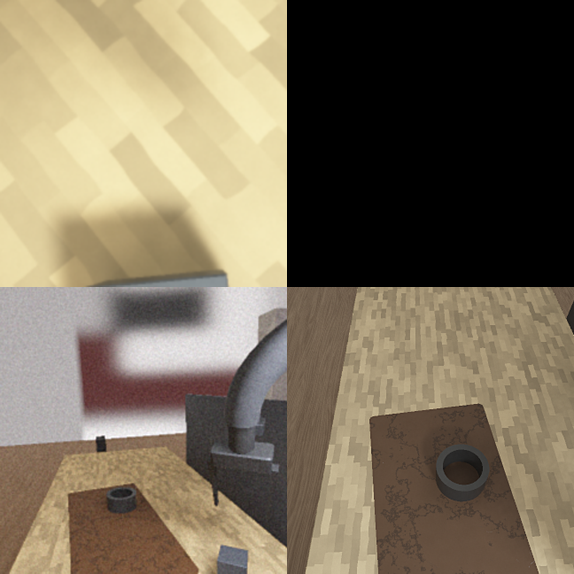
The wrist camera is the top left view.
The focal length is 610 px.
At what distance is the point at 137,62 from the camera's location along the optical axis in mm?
317

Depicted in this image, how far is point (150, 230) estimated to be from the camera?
0.990 feet

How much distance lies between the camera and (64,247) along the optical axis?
0.304 m

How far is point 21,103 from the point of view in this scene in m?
0.319
